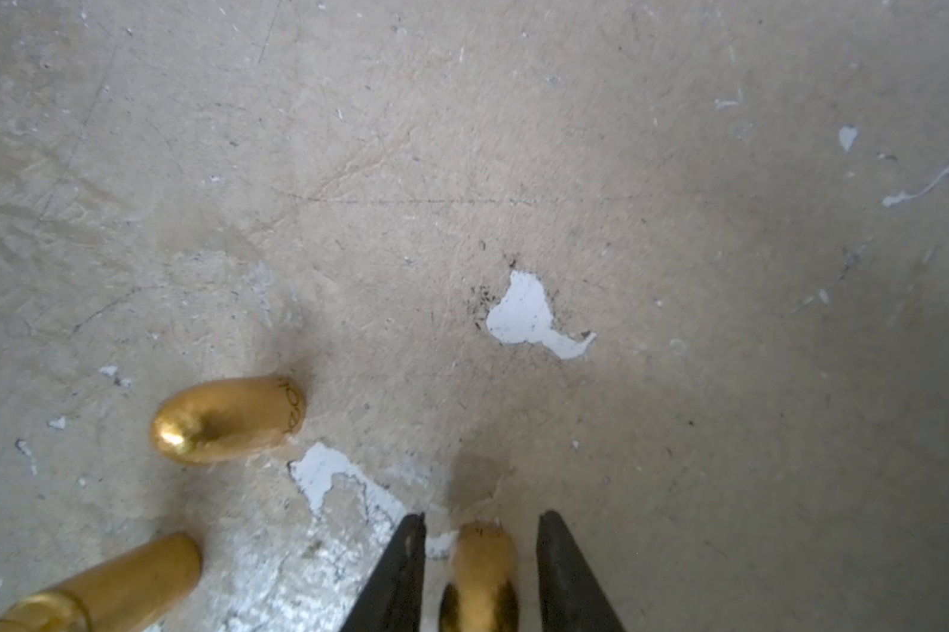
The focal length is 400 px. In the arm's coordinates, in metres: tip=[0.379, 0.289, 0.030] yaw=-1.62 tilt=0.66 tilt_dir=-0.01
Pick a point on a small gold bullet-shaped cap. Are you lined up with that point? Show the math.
Small gold bullet-shaped cap: at (480, 594)
Going straight down, the gripper lands at: (481, 514)
Offset right in the picture: about 0.000 m
Offset up in the picture: about -0.007 m
Picture right, in the arm's axes = (cos(yaw), sin(yaw)) = (cos(-1.62), sin(-1.62)) = (-0.049, -0.999)
Picture up, in the arm's axes = (-sin(yaw), cos(yaw)) = (0.999, -0.049)
Move = offset right * picture right + offset up * picture up = 0.000 * (-0.049, -0.999) + (-0.007) * (0.999, -0.049) = (-0.007, 0.000) m
New position = tip + move = (0.379, 0.289) + (-0.007, 0.000) = (0.372, 0.289) m
Distance to move = sqrt((-0.007)^2 + 0.000^2) = 0.007 m
Lined up (within 0.02 m)? 0.007 < 0.02, so yes
